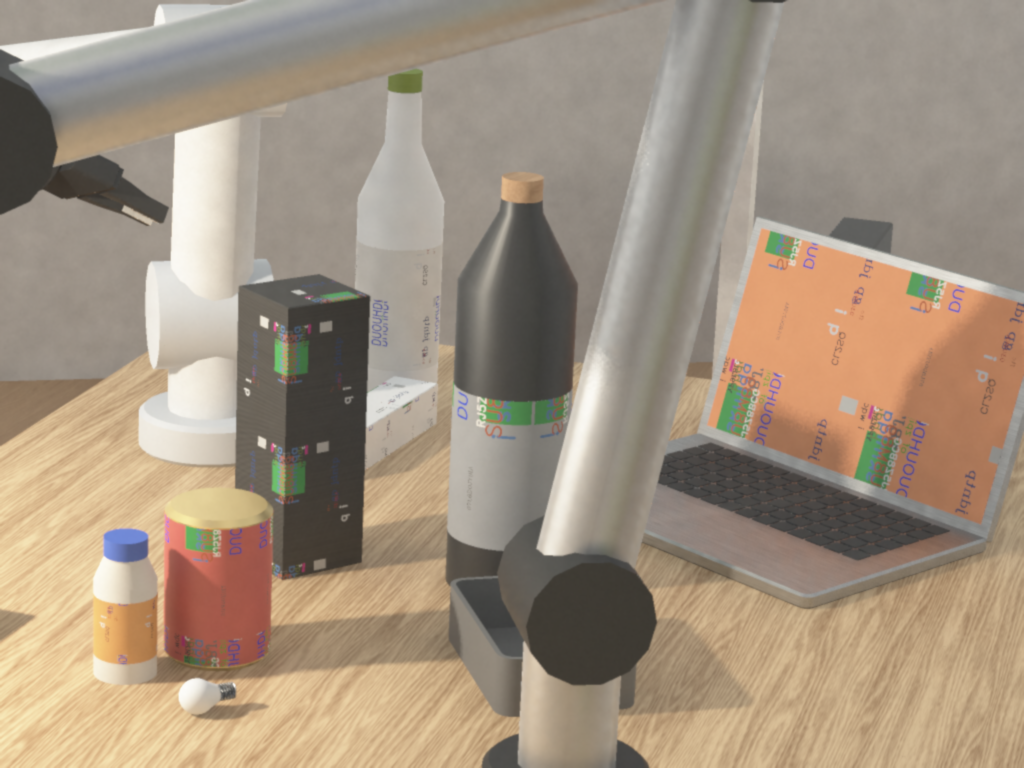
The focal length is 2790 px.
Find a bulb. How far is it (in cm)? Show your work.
Position in the image: (204, 695)
Opposite edges: (179, 696), (235, 696)
Size in pixels = 235 - 179 = 56 px
Actual size: about 3.9 cm
Distance from the camera = focal length * actual size / size in pixels = 2790 * 3.9 / 56 = 194.3 cm
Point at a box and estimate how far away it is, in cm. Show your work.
Position in the image: (304, 416)
Opposite edges: (298, 576), (304, 276)
Size in pixels = sqrt((304 - 298)^2 + (576 - 276)^2) = 300 px
Actual size: about 22.4 cm
Distance from the camera = focal length * actual size / size in pixels = 2790 * 22.4 / 300 = 208.3 cm
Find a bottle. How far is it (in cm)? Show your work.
Position in the image: (401, 245)
Opposite edges: (357, 229), (442, 232)
Size in pixels = sqrt((442 - 357)^2 + (232 - 229)^2) = 85 px
Actual size: about 7.4 cm
Distance from the camera = focal length * actual size / size in pixels = 2790 * 7.4 / 85 = 242.9 cm
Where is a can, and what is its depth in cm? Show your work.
Position in the image: (217, 578)
Opposite edges: (217, 670), (218, 488)
Size in pixels = sqrt((218 - 217)^2 + (670 - 488)^2) = 182 px
Actual size: about 12.5 cm
Distance from the camera = focal length * actual size / size in pixels = 2790 * 12.5 / 182 = 191.6 cm
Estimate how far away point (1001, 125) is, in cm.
524.2
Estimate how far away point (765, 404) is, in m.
2.369
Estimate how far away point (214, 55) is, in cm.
153.9
